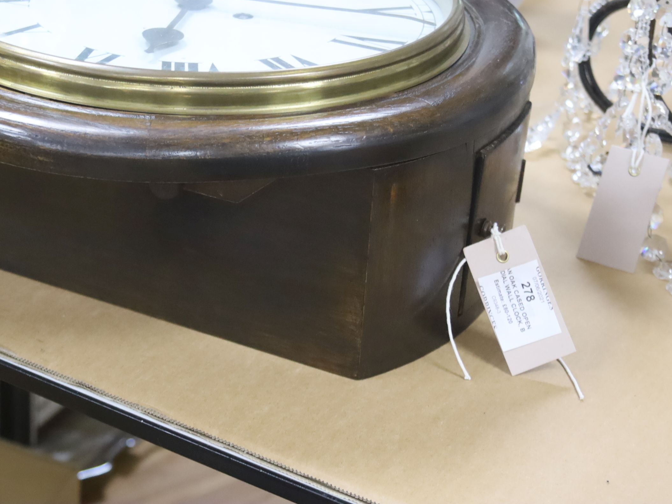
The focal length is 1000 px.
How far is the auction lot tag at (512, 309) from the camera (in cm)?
78.2
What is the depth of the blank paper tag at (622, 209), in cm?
91.0
